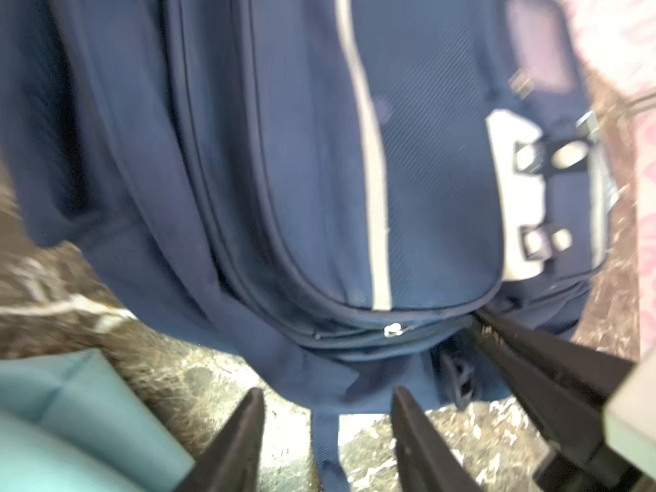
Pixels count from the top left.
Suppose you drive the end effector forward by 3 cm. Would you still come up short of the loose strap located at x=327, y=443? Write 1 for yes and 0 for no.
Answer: 1
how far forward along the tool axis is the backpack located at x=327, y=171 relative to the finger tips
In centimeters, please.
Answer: 5.8 cm more.
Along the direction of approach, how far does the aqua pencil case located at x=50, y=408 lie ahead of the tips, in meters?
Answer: 0.015 m in the pointing direction.
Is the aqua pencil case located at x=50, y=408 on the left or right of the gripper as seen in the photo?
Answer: left
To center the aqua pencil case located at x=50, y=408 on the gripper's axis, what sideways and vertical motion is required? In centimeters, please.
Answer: It's 12.1 cm left and 2.6 cm down in the gripper's frame.
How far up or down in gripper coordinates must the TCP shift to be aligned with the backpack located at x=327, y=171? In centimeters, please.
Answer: The up/down offset of the backpack located at x=327, y=171 from the tool axis, in the tool frame, is 6.1 cm up.
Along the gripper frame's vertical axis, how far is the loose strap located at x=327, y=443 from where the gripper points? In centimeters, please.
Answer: The up/down move of the end effector in its own frame that lines it up with the loose strap located at x=327, y=443 is 13.1 cm down.
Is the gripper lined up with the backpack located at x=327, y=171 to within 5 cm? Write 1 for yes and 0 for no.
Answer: 0
